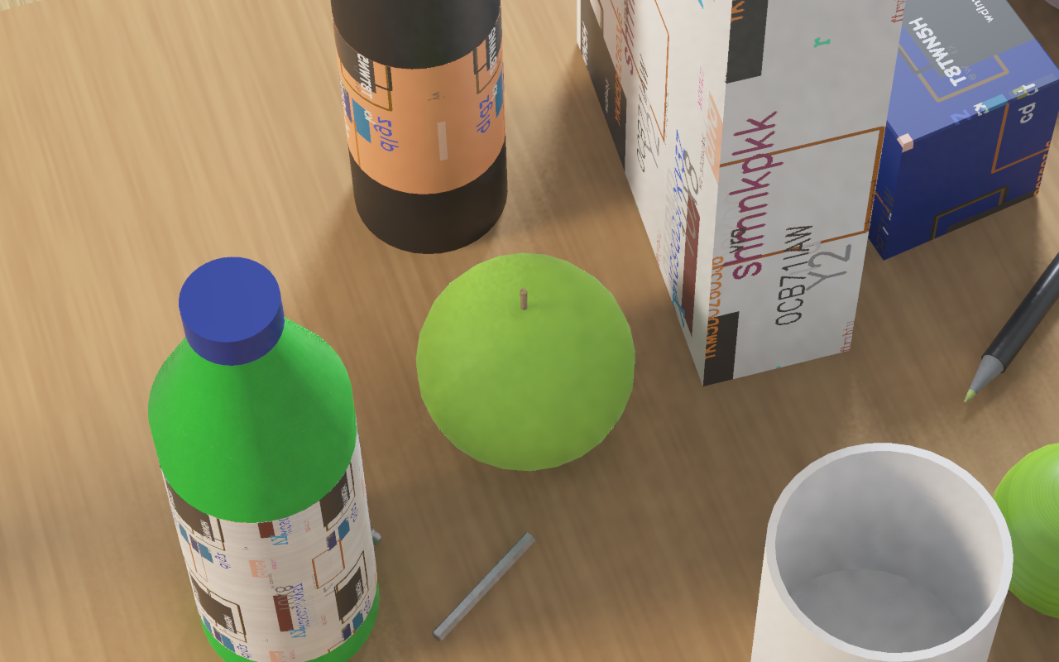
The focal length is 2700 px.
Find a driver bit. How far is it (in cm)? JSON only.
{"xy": [483, 587], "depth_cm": 95.7}
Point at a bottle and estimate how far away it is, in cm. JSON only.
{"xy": [264, 474], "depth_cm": 82.5}
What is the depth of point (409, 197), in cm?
100.8
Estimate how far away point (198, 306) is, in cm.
79.4
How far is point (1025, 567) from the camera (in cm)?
91.8
